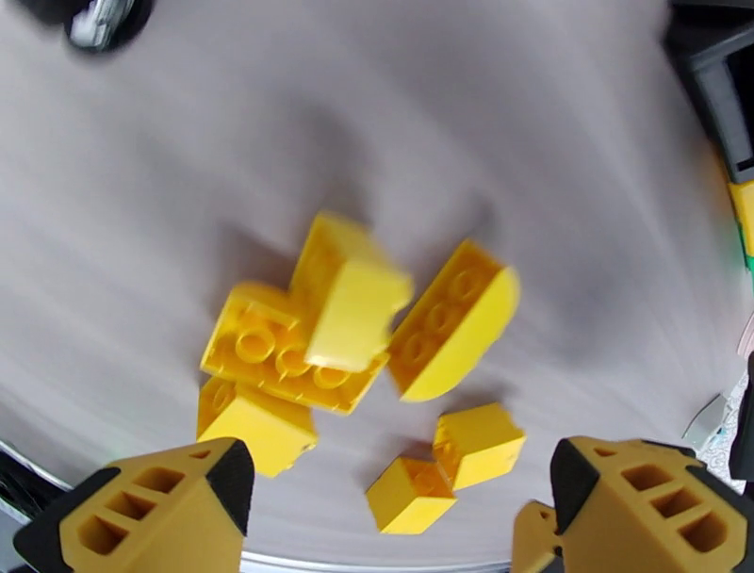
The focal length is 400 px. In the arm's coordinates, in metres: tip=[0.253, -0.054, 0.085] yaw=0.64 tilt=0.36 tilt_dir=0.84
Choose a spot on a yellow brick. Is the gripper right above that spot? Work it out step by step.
Yellow brick: pixel (477, 444)
Where the gripper would land: (325, 323)
Offset right in the image: about 0.066 m
Offset up in the image: about -0.072 m
Image right, in the arm's axes = (cos(yaw), sin(yaw)) = (cos(0.64), sin(0.64)) = (0.802, 0.597)
Image up, in the arm's axes = (-sin(yaw), cos(yaw)) = (-0.597, 0.802)
Move = offset right * image right + offset up * image up = 0.066 * (0.802, 0.597) + (-0.072) * (-0.597, 0.802) = (0.096, -0.018) m
New position = tip + move = (0.253, -0.054) + (0.096, -0.018) = (0.349, -0.072) m
Distance to move = sqrt(0.096^2 + (-0.018)^2) = 0.098 m
Lined up (within 0.02 m)? 0.098 >= 0.02, so no
